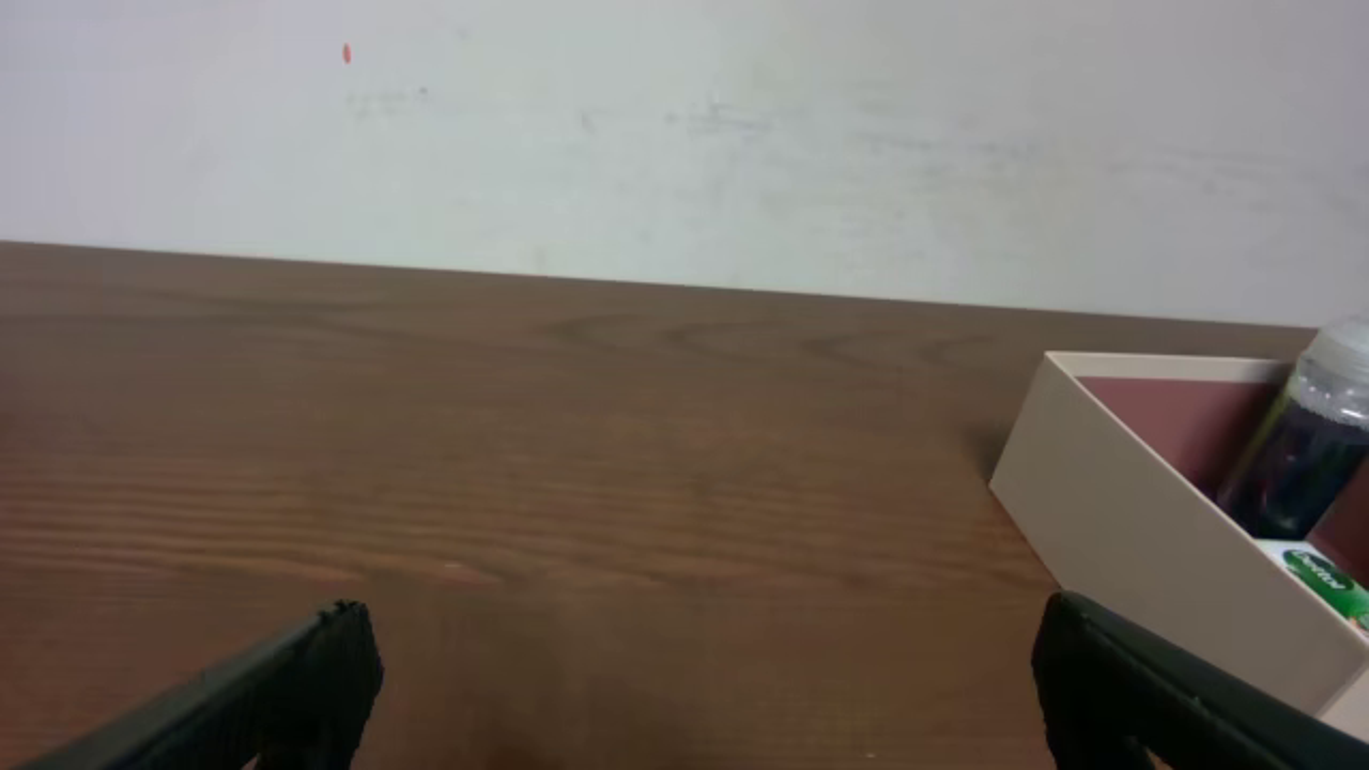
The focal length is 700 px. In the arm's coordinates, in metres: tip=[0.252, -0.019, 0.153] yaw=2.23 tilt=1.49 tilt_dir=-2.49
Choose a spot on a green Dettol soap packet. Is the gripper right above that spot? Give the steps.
Green Dettol soap packet: pixel (1310, 557)
Where the gripper would land: below the picture
Gap right in the picture ≈ 0.323 m
Gap up in the picture ≈ 0.183 m
Picture right, in the arm's axes = (cos(yaw), sin(yaw)) = (cos(2.23), sin(2.23)) = (-0.612, 0.790)
Picture up, in the arm's axes = (-sin(yaw), cos(yaw)) = (-0.790, -0.612)
Move = gap right × picture right + gap up × picture up = 0.323 × (-0.612, 0.790) + 0.183 × (-0.790, -0.612) = (-0.342, 0.143) m
New position = tip + move = (0.252, -0.019) + (-0.342, 0.143) = (-0.090, 0.124) m
Length of the move = √((-0.342)² + 0.143²) = 0.371 m
Lined up (within 0.02 m)? 0.371 ≥ 0.02, so no
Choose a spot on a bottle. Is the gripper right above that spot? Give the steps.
Bottle: pixel (1299, 460)
Where the gripper would land: below the picture
Gap right in the picture ≈ 0.326 m
Gap up in the picture ≈ 0.219 m
Picture right, in the arm's axes = (cos(yaw), sin(yaw)) = (cos(2.23), sin(2.23)) = (-0.612, 0.790)
Picture up, in the arm's axes = (-sin(yaw), cos(yaw)) = (-0.790, -0.612)
Move = gap right × picture right + gap up × picture up = 0.326 × (-0.612, 0.790) + 0.219 × (-0.790, -0.612) = (-0.373, 0.124) m
New position = tip + move = (0.252, -0.019) + (-0.373, 0.124) = (-0.121, 0.105) m
Length of the move = √((-0.373)² + 0.124²) = 0.393 m
Lined up (within 0.02 m)? 0.393 ≥ 0.02, so no
